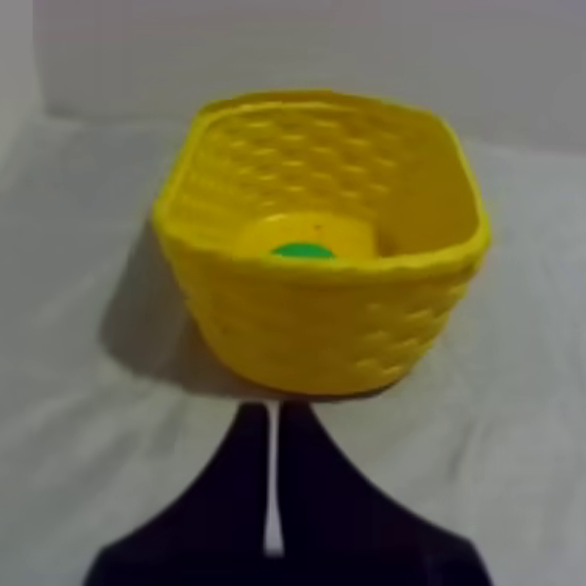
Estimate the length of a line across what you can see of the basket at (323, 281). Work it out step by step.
True size ≈ 17.6 cm
Edge pixels: (161, 243), (490, 243)
Apparent size = 490 - 161 = 329 px
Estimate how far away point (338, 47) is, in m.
0.625
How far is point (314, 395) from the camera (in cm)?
37.3
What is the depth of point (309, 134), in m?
0.486
